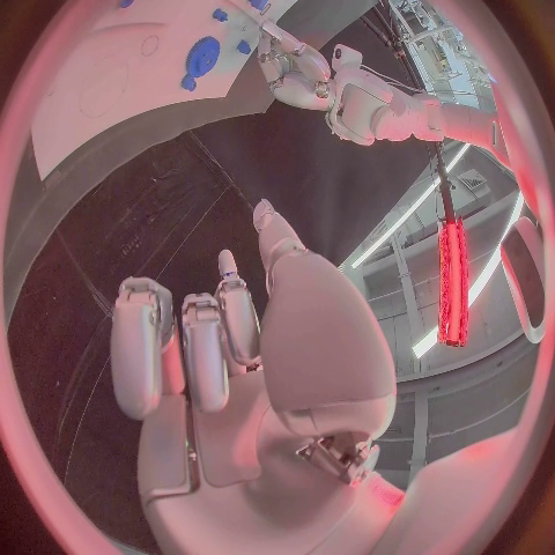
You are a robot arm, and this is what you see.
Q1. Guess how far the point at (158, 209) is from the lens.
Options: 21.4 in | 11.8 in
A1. 21.4 in

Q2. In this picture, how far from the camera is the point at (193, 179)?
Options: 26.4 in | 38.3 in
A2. 26.4 in

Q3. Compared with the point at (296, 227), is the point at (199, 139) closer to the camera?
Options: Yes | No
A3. Yes

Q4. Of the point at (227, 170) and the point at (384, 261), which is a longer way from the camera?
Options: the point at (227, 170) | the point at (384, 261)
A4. the point at (384, 261)

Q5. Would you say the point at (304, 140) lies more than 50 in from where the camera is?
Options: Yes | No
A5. No

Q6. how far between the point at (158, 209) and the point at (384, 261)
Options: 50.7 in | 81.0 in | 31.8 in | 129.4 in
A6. 129.4 in

